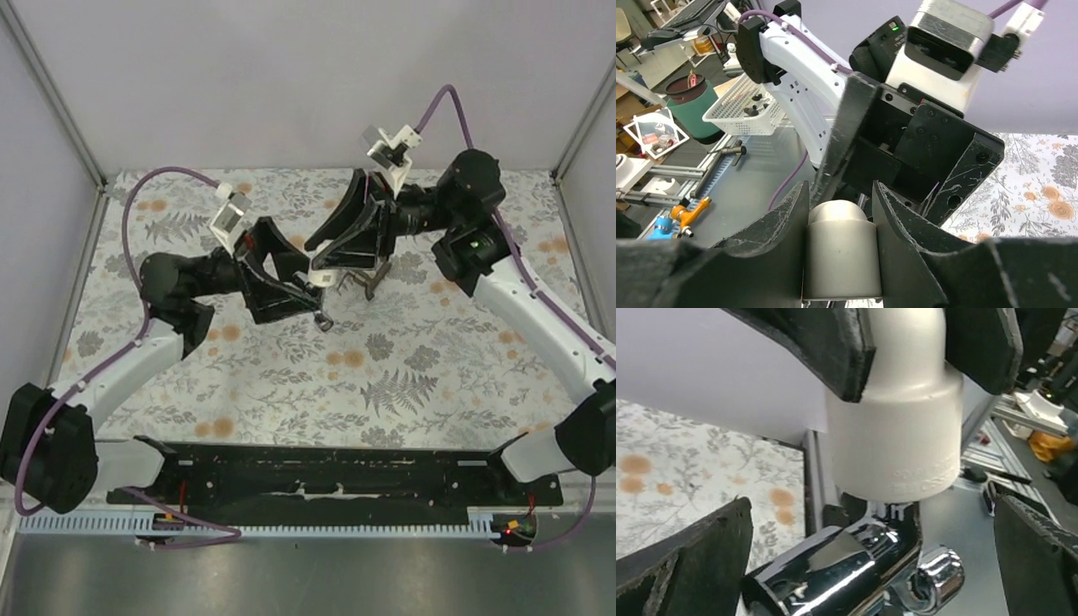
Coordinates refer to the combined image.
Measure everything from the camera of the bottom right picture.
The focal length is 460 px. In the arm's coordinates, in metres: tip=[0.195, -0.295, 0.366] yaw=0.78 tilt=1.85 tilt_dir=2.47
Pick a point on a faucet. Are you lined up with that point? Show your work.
Faucet: at (837, 593)
Where the gripper would land, going straight down: (871, 507)
Gap right in the picture ≈ -0.011 m
Gap up in the picture ≈ -0.045 m
Picture right, in the arm's axes = (cos(yaw), sin(yaw)) = (cos(0.78), sin(0.78)) = (0.711, 0.703)
Picture up, in the arm's axes = (-sin(yaw), cos(yaw)) = (-0.703, 0.711)
Move = gap right × picture right + gap up × picture up = -0.011 × (0.711, 0.703) + (-0.045) × (-0.703, 0.711) = (0.024, -0.040) m
Goal = tip + move = (0.195, -0.295) + (0.024, -0.040) = (0.219, -0.335) m
Distance to move = √(0.024² + (-0.040)²) = 0.047 m
Lined up (within 0.02 m)? 0.047 ≥ 0.02, so no
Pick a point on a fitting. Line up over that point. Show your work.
Fitting: at (894, 400)
Where the gripper would land, going straight down: (871, 507)
Gap right in the picture ≈ -0.015 m (as if seen from straight overhead; perspective puts the point's pixel right of the landing spot)
Gap up in the picture ≈ -0.023 m (as if seen from straight overhead; perspective puts the point's pixel above the landing spot)
Picture right, in the arm's axes = (cos(yaw), sin(yaw)) = (cos(0.78), sin(0.78)) = (0.711, 0.703)
Picture up, in the arm's axes = (-sin(yaw), cos(yaw)) = (-0.703, 0.711)
Move = gap right × picture right + gap up × picture up = -0.015 × (0.711, 0.703) + (-0.023) × (-0.703, 0.711) = (0.006, -0.027) m
Goal = tip + move = (0.195, -0.295) + (0.006, -0.027) = (0.201, -0.322) m
Distance to move = √(0.006² + (-0.027)²) = 0.028 m
Lined up to begin with (within 0.02 m)? 0.028 ≥ 0.02, so no
